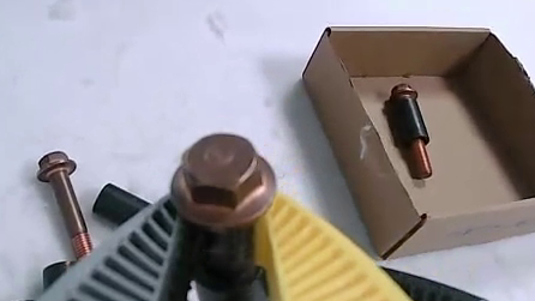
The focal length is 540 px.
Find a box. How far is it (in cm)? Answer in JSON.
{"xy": [350, 143], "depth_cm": 34.2}
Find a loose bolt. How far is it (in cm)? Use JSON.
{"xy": [62, 198], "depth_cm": 28.1}
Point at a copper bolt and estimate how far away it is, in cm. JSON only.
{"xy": [222, 179], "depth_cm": 10.9}
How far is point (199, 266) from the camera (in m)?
0.119
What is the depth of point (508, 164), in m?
0.401
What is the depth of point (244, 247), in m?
0.116
